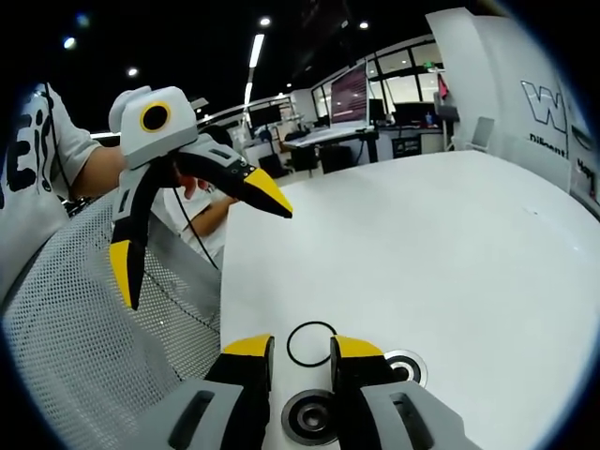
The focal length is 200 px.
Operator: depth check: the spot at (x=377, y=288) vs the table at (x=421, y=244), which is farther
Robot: The table at (x=421, y=244)
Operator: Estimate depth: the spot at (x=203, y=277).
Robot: ~24.4 cm
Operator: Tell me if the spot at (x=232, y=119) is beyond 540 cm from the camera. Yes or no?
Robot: No
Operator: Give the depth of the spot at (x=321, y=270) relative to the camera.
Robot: ~22.3 cm
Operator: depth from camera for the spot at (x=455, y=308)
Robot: ~13.4 cm
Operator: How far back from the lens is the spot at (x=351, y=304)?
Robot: ~17.5 cm
